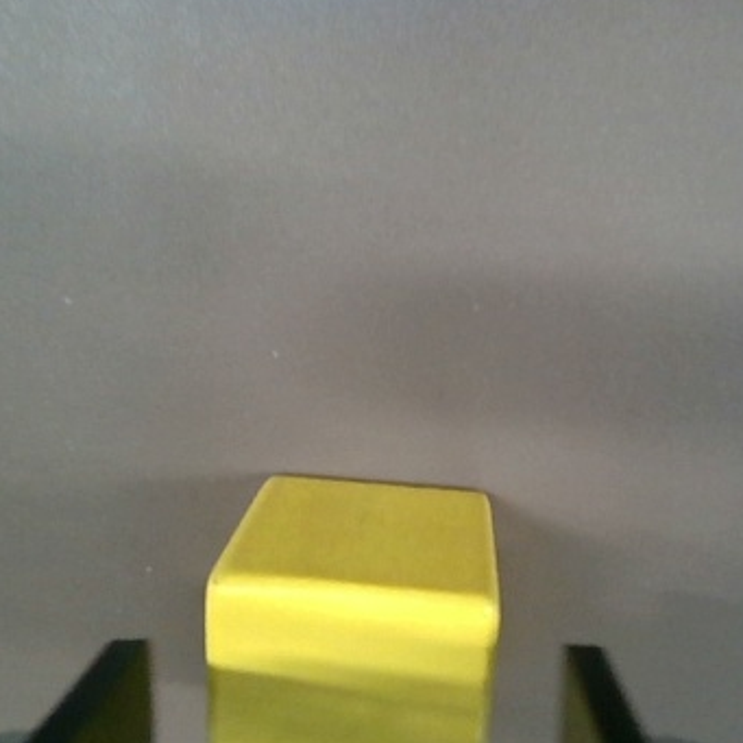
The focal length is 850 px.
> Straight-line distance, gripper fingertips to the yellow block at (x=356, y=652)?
The gap between the jaw tips and the yellow block at (x=356, y=652) is about 0.022 metres.
